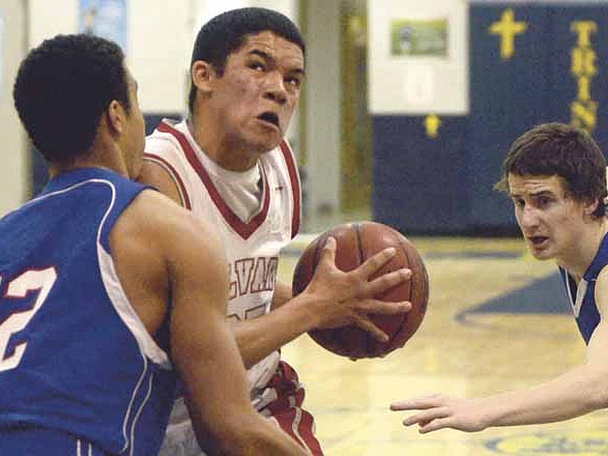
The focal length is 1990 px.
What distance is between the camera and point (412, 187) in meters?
19.0

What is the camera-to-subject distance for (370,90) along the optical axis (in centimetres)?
1905

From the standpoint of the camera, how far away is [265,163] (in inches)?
185

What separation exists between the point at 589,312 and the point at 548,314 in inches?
290

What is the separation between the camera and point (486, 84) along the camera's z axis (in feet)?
61.2

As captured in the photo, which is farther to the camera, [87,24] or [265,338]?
[87,24]

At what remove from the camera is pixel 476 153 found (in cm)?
1868

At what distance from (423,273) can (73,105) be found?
4.14 feet

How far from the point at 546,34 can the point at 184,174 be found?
14.4 metres

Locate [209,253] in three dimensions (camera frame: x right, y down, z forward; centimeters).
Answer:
(-15, 4, 321)

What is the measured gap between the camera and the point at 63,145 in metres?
3.35

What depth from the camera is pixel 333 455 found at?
6954 mm

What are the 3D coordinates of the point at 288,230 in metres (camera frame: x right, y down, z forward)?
(-0.04, 0.01, 4.72)

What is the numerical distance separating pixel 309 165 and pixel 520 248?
702 centimetres

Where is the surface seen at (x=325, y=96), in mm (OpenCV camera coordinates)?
(266, -1605, 24411)

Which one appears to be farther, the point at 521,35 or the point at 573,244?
the point at 521,35

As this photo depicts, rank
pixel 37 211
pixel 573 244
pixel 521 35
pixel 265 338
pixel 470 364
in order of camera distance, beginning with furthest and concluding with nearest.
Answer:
pixel 521 35 → pixel 470 364 → pixel 573 244 → pixel 265 338 → pixel 37 211

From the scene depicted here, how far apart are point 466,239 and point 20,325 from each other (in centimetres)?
1595

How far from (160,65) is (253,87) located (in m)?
14.7

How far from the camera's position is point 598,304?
14.5ft

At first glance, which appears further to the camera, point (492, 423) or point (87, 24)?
point (87, 24)

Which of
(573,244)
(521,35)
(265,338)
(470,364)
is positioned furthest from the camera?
(521,35)

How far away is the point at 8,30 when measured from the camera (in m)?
19.3
